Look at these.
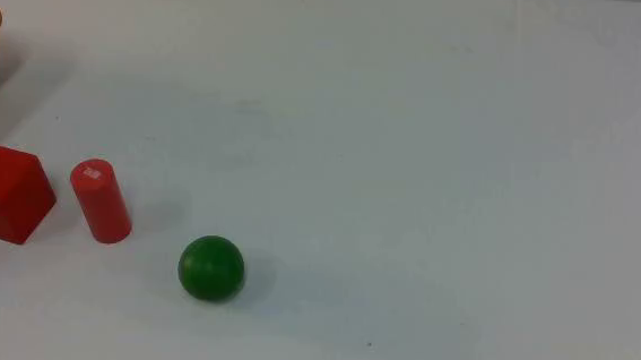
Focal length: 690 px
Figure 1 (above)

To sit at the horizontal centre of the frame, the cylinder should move right.
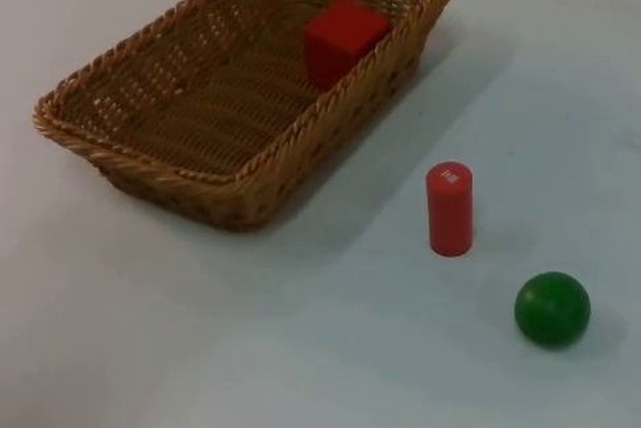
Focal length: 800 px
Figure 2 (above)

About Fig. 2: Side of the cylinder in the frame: right.
